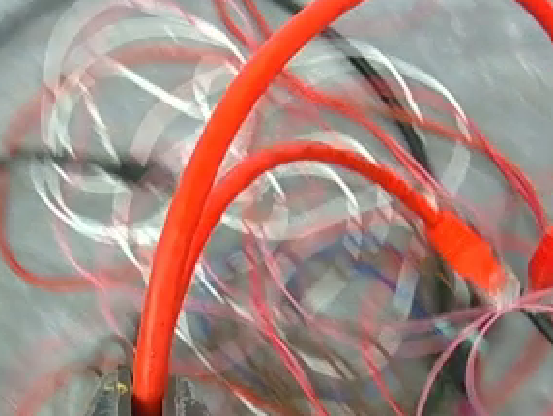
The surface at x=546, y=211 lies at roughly 14.8 in from the camera.
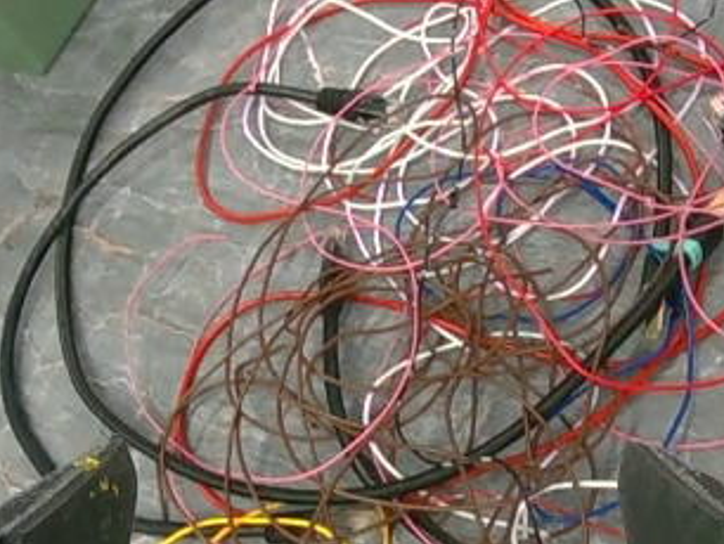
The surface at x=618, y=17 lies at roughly 16.9 in from the camera.
